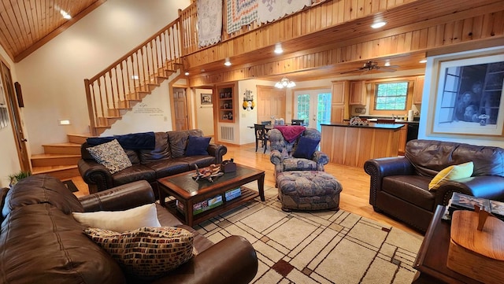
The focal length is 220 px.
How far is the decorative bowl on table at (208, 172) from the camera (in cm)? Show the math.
Endpoints: (194, 173), (223, 173)
True span ~ 36.4 cm
Span in the image = 223 - 194 = 29 px
Depth = focal length * true span / span in the image = 220 * 36.4 / 29 = 276.1 cm
